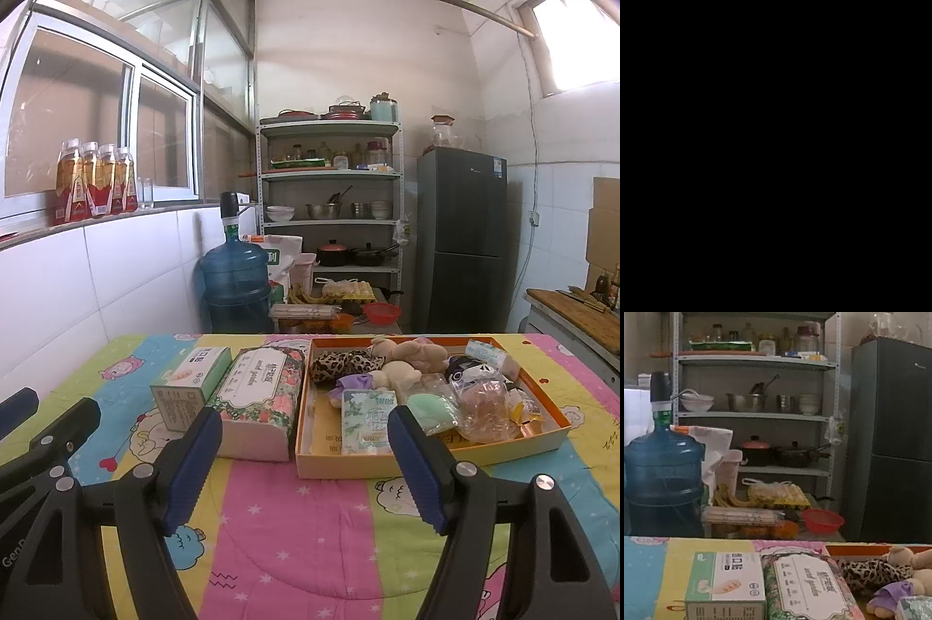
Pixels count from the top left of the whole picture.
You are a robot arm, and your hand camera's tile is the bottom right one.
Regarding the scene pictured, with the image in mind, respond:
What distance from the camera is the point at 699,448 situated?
3.452 ft

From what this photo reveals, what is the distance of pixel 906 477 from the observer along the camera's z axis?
6.655 ft

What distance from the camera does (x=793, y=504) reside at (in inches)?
60.79

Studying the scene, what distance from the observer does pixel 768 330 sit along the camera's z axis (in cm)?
224.7

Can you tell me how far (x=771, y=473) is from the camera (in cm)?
207.6

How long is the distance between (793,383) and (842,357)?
0.42 metres

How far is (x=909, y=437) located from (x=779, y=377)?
3.096 feet

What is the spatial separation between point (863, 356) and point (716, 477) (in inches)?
50.75

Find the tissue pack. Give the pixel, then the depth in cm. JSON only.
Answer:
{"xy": [809, 595], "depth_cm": 27.0}

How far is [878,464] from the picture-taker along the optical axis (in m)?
1.99

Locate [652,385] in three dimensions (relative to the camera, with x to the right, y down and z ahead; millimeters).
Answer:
(-375, -264, 984)

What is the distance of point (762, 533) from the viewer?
3.543 feet

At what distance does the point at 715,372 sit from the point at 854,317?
111.0cm

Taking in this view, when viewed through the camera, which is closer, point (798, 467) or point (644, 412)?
point (644, 412)

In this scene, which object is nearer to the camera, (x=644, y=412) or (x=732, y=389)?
(x=644, y=412)

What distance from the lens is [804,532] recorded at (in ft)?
4.20

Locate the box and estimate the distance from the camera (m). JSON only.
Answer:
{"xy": [724, 600], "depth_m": 0.241}

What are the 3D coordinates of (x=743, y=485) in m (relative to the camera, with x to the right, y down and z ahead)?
(-0.160, 0.091, 1.583)

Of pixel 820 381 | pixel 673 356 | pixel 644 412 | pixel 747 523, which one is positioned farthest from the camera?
pixel 820 381
